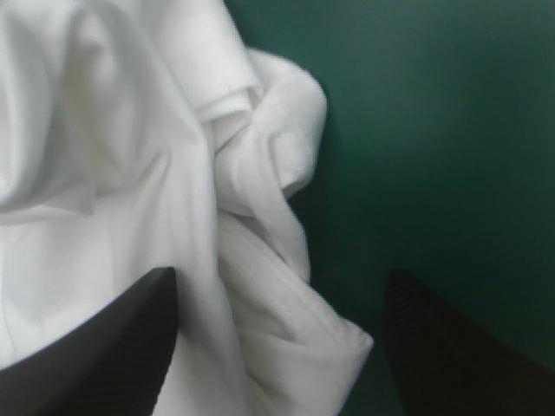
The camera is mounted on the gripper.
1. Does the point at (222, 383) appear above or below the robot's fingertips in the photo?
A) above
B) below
B) below
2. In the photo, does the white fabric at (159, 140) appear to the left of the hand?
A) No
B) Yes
B) Yes
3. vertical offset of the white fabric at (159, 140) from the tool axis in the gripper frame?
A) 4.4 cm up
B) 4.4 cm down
A) 4.4 cm up
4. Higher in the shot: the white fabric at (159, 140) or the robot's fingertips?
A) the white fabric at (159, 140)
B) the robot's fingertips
A) the white fabric at (159, 140)
